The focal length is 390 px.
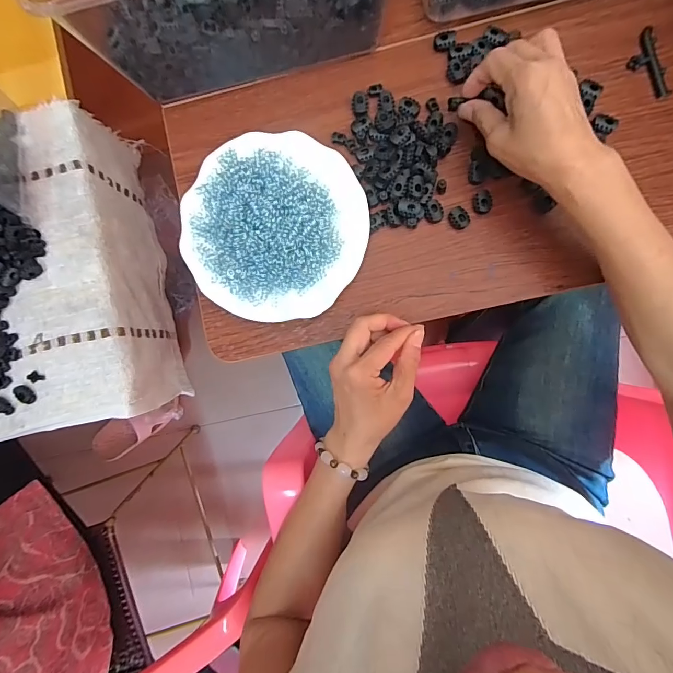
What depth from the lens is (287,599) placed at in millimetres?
367

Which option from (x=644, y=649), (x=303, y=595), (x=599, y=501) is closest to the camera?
(x=644, y=649)

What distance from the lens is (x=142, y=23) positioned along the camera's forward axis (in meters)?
0.358

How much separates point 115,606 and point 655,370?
750mm

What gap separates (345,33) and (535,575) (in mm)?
467

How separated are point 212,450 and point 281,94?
2.512 feet

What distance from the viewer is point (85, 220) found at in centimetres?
44.6

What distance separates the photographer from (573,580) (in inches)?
8.97

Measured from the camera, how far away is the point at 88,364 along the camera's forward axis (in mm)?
437

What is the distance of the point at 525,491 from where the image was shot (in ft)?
1.207

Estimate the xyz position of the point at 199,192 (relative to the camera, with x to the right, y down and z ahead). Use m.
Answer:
(-0.137, -0.144, 0.386)

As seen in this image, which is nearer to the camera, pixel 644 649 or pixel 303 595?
pixel 644 649

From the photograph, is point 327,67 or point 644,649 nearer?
point 644,649

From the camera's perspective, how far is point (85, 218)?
1.462 ft

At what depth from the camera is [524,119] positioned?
30.3 cm

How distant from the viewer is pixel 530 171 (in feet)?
1.055

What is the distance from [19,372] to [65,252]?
0.484ft

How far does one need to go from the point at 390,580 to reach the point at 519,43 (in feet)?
1.413

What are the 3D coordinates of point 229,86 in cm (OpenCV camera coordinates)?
(-11.3, -26.3, 40.7)

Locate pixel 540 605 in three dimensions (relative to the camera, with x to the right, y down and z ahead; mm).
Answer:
(119, 157, 225)

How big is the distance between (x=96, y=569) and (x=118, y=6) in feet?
2.265

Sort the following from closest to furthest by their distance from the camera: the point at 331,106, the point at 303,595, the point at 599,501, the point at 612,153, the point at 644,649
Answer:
the point at 644,649, the point at 612,153, the point at 303,595, the point at 331,106, the point at 599,501

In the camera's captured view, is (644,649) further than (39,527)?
No
